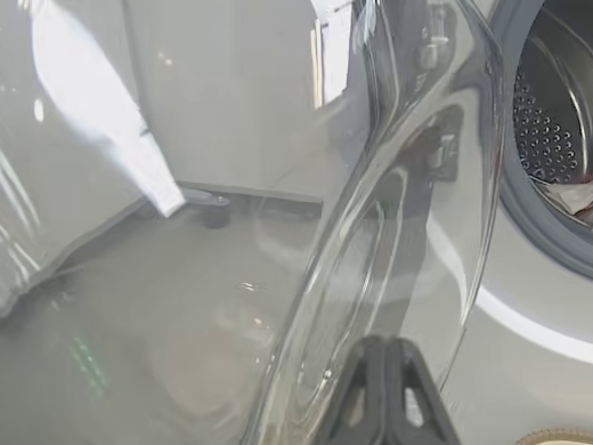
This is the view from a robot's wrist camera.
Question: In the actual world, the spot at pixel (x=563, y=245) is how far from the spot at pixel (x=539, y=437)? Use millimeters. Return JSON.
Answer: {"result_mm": 181}

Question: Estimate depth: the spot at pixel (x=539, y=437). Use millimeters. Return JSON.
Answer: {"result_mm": 474}

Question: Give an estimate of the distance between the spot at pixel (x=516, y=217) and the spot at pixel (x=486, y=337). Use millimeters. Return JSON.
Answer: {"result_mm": 115}

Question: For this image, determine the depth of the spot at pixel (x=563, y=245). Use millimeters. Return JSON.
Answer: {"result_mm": 439}

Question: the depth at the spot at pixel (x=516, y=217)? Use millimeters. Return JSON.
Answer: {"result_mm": 443}

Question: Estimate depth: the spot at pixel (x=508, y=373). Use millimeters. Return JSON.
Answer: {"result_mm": 490}

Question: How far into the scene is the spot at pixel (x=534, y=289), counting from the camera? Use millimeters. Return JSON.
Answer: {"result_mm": 463}

